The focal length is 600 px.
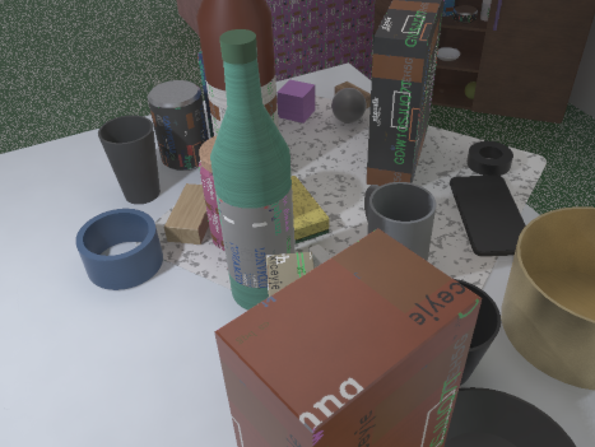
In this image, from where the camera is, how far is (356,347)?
23.2 cm

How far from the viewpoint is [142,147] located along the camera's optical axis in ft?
2.51

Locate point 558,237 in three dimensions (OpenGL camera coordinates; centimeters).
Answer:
(29.0, -1.6, -66.4)

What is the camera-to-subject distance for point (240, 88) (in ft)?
1.68

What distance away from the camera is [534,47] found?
209.1 centimetres

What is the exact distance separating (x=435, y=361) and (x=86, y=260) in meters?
0.53

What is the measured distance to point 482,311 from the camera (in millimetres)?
580

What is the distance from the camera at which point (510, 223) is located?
0.75 m

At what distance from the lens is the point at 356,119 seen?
94.0cm

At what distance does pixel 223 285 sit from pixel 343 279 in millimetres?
456

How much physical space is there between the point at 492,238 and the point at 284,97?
40.2cm

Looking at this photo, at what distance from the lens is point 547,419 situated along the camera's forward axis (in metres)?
0.53

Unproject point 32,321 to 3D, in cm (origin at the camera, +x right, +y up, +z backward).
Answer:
(-29.7, -11.0, -67.1)

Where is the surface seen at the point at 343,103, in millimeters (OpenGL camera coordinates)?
(70, 183, -925)

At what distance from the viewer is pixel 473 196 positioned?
0.80m

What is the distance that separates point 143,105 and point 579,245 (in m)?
2.07
